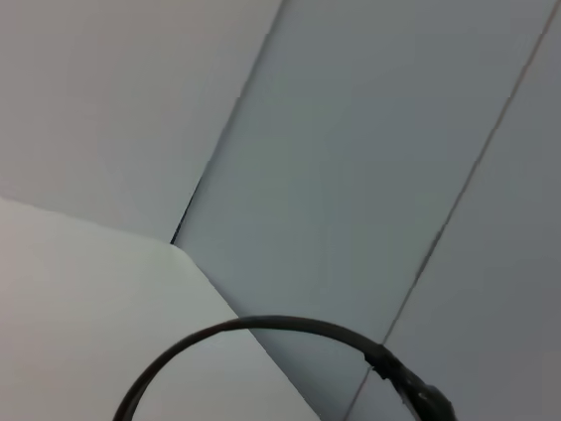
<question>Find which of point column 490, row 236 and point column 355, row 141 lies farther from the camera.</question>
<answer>point column 355, row 141</answer>
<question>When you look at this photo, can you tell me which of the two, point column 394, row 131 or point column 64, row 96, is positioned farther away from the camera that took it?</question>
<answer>point column 64, row 96</answer>
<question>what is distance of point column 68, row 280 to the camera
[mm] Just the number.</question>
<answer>582</answer>
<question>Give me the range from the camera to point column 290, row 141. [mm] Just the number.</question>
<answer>712</answer>
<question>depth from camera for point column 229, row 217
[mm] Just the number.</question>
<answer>770</answer>
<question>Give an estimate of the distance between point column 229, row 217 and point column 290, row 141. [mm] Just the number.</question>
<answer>133</answer>
